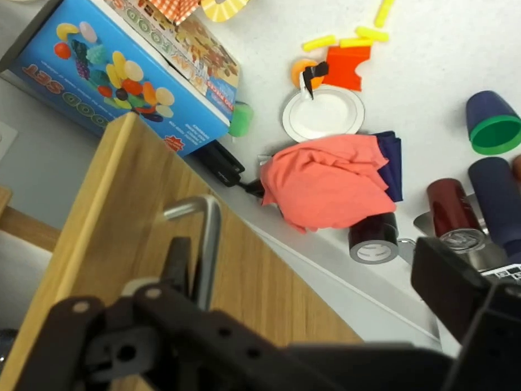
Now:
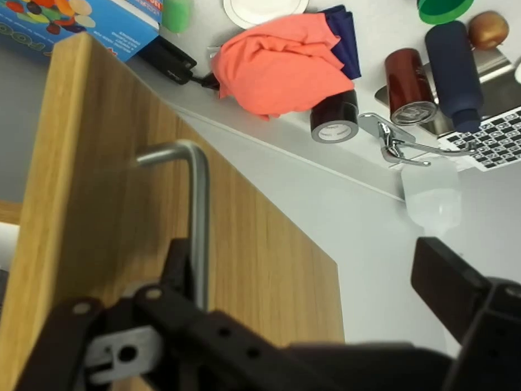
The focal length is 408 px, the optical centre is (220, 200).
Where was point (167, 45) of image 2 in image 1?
[220, 149]
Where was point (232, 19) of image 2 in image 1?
[287, 132]
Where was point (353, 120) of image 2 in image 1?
[393, 241]
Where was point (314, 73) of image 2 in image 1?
[359, 190]
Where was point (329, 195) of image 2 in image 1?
[362, 320]
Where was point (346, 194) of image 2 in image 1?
[379, 322]
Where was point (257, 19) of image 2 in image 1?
[311, 134]
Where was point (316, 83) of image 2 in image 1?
[360, 201]
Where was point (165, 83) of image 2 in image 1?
[212, 183]
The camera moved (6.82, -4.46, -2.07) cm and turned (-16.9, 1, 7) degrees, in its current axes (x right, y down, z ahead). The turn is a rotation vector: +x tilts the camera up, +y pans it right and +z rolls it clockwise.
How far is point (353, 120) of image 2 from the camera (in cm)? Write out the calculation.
Same point in image 1: (393, 241)
Lens distortion: small
Without the rotation = (393, 241) rotated by (16.9, -1, -7) degrees = (385, 98)
Shift in x = 385 − 353 = 32 px
Pixels from centre = 385 − 220 = 165 px
Depth = (focal length × move right − pixels from centre × move ahead) / shift = (408 × 6.82 − 165 × (-2.07)) / 32 = (2782.56 − (-341.55)) / 32 = 3124.11 / 32 = 97.6 cm
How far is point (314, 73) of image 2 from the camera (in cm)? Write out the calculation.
Same point in image 1: (359, 190)
Lens distortion: small
Without the rotation = (359, 190) rotated by (16.9, -1, -7) degrees = (349, 48)
Shift in x = 349 − 314 = 35 px
Pixels from centre = 349 − 220 = 129 px
Depth = (focal length × move right − pixels from centre × move ahead) / shift = (408 × 6.82 − 129 × (-2.07)) / 35 = (2782.56 − (-267.03)) / 35 = 3049.59 / 35 = 87.1 cm
